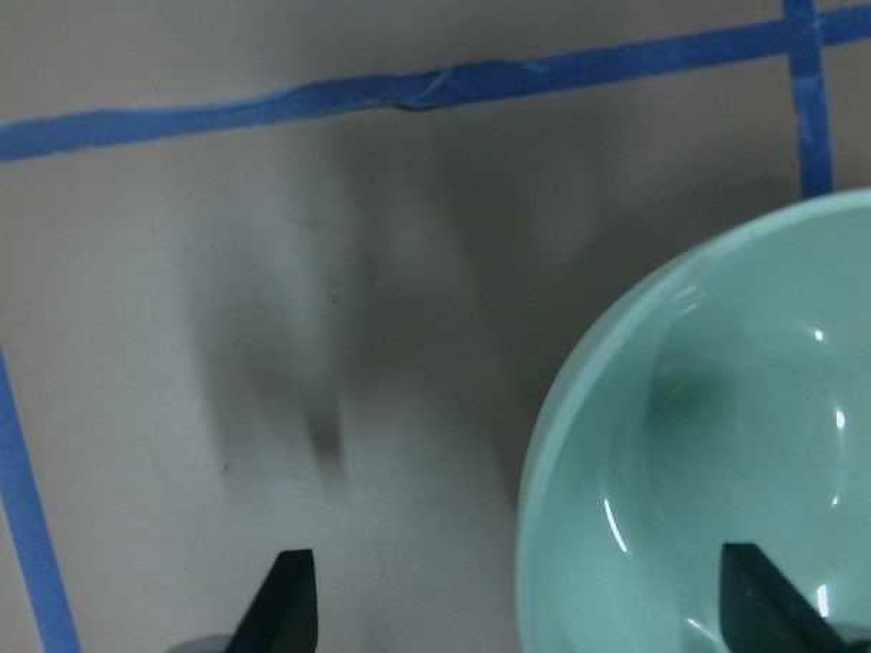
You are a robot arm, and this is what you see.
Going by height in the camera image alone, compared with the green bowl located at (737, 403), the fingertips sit lower.
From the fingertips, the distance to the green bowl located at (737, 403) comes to 83 mm.
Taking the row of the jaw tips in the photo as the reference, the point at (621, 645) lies below it.
